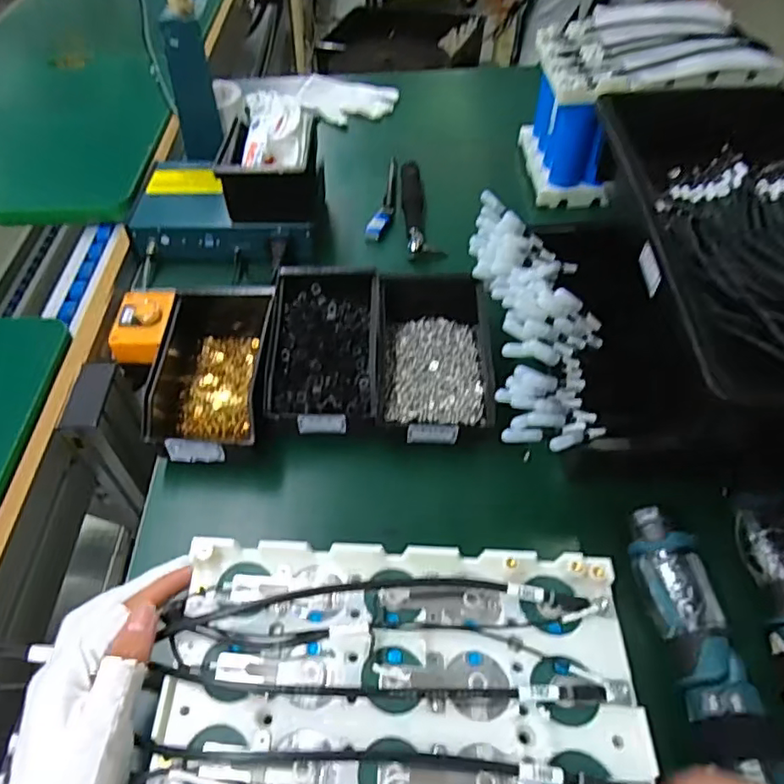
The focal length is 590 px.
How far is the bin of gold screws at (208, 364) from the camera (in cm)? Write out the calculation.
Edges: (216, 290), (194, 462)
Actual size: about 17.5 cm
Size in the image = sqrt((216 - 194)^2 + (462 - 290)^2) = 173 px
Depth = focal length * actual size / size in the image = 590 * 17.5 / 173 = 59.7 cm
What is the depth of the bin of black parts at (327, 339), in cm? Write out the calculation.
Edges: (329, 270), (330, 427)
Actual size: about 15.5 cm
Size in the image = sqrt((330 - 329)^2 + (427 - 270)^2) = 157 px
Depth = focal length * actual size / size in the image = 590 * 15.5 / 157 = 58.2 cm
